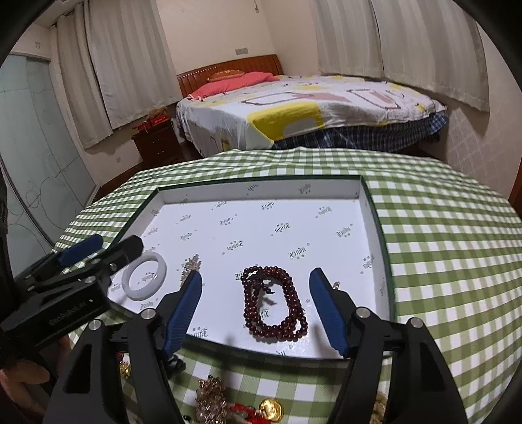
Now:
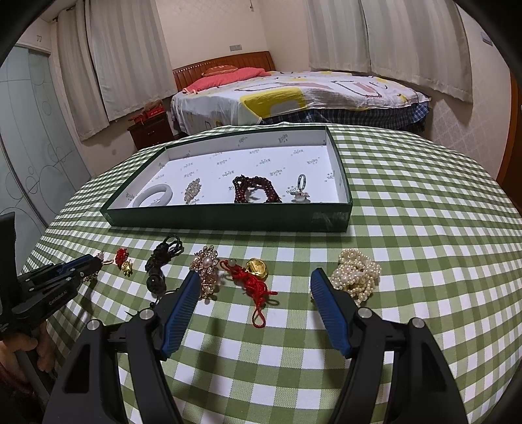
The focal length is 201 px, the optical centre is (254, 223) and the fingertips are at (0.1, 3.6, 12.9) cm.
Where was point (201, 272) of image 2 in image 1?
[207, 418]
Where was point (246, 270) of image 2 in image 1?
[259, 412]
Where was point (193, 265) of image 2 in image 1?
[198, 399]
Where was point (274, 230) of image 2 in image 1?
[294, 360]
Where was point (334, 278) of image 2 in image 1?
out of view
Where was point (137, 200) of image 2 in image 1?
[127, 269]
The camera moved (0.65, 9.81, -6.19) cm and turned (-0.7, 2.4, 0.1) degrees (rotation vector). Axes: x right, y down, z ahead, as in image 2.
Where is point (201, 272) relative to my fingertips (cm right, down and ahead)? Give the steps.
Match in image 1: (207, 418)
Lens distortion: too large to triangulate
Depth by eye ≈ 15.7 cm
Right of the camera ≈ -4.3 cm
Down from the camera ≈ 4.0 cm
Offset = (right, down, depth) − fingertips = (-4.3, 4.0, 15.7) − (0.1, 3.6, 12.9) = (-4.4, 0.4, 2.8) cm
Would closing now pinch that exact spot? no
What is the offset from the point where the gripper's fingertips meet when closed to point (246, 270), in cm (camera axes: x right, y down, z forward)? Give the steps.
Match in image 1: (259, 412)
Lens distortion: too large to triangulate
Depth by eye ≈ 15.8 cm
Right of the camera = (x − centre x) × depth ÷ focal length = (246 − 254) × 15.8 ÷ 201 = -0.6 cm
Down from the camera = (y − centre y) × depth ÷ focal length = (270 − 223) × 15.8 ÷ 201 = 3.7 cm
Offset = (right, down, depth) − fingertips = (-0.6, 3.7, 15.8) − (0.1, 3.6, 12.9) = (-0.7, 0.1, 2.9) cm
Would closing now pinch that exact spot? no
